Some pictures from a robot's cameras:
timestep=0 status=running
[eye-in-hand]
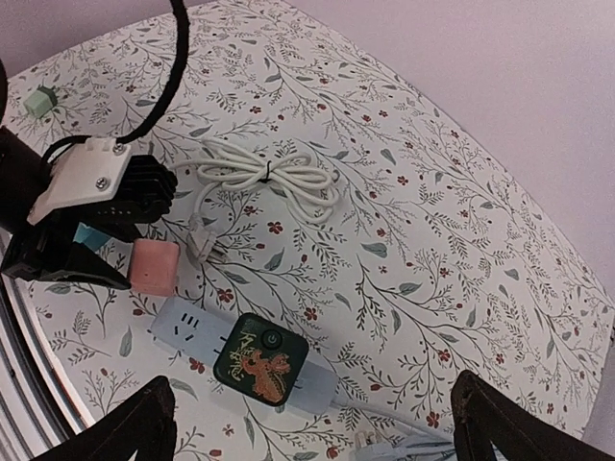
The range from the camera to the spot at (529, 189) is 51.5 centimeters.
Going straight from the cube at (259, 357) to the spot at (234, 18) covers 67.3 centimeters.
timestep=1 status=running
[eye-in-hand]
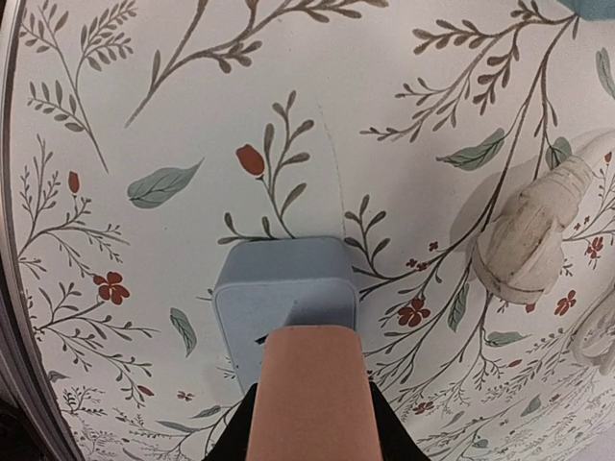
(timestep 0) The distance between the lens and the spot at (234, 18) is 59.4 centimeters.
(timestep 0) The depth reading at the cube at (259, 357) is 21.5 centimeters.
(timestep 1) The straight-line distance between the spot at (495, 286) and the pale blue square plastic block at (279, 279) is 6.9 centimeters.
